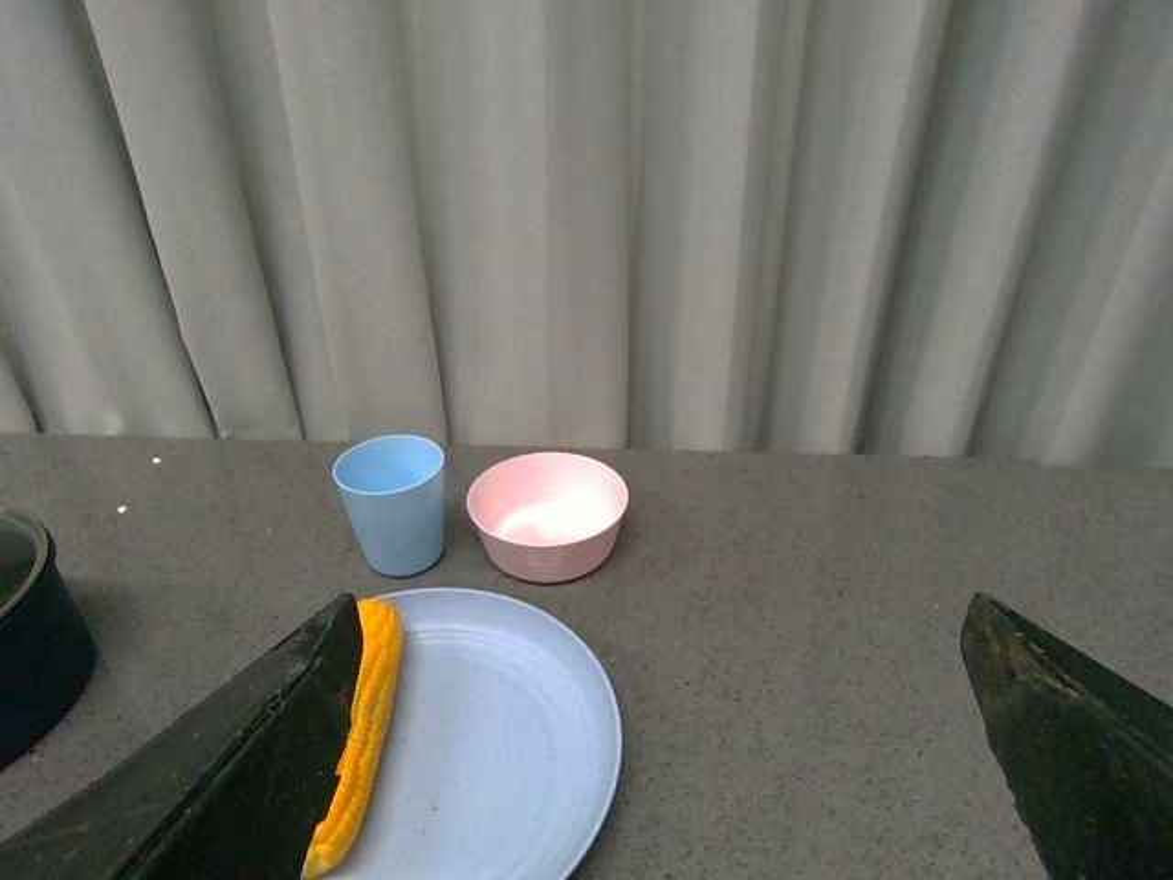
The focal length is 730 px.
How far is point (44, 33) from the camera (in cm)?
52.6
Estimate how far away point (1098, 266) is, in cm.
58.0
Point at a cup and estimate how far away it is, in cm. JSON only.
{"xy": [405, 527], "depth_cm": 50.5}
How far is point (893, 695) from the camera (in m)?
0.43
